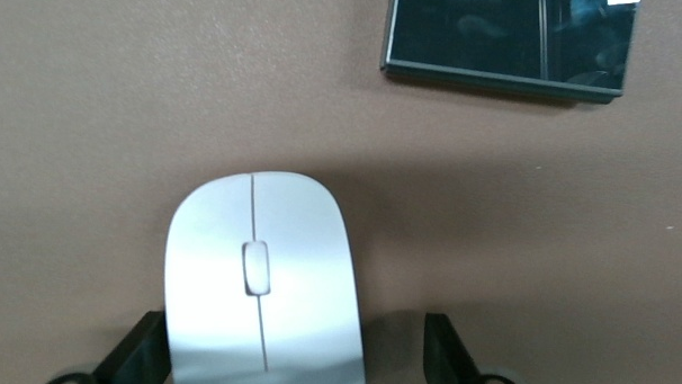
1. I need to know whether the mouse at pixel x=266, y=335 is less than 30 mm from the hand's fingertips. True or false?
false
